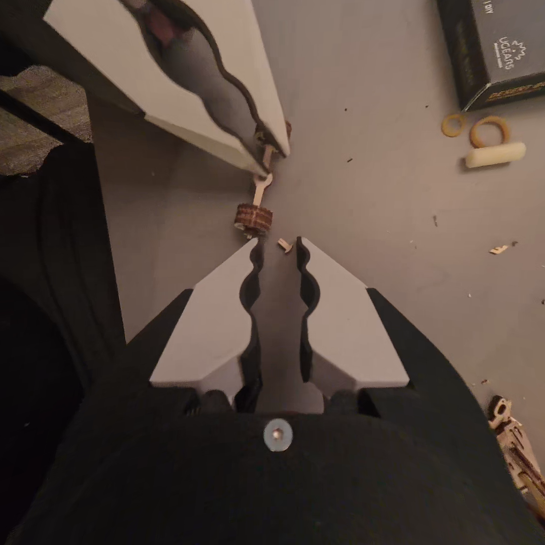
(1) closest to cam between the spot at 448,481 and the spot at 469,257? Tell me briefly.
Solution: Pretty sure it's the spot at 448,481.
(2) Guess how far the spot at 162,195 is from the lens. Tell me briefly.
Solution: Estimated at 170 mm.
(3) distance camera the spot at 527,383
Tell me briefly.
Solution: Around 132 mm.
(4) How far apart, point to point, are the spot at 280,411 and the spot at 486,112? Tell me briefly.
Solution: Roughly 218 mm.
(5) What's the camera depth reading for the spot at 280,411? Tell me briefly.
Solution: Around 152 mm.
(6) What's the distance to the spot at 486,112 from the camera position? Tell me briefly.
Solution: Around 140 mm.
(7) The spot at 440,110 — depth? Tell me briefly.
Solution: 144 mm from the camera.
